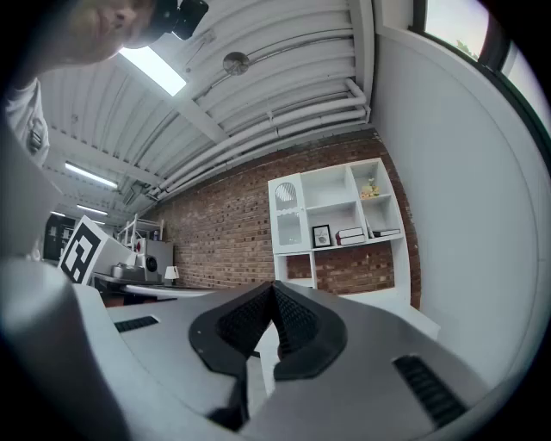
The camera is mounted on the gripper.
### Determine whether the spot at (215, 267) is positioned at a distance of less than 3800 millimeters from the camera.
yes

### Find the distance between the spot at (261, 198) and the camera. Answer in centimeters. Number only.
153.8

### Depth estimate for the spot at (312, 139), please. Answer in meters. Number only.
1.453

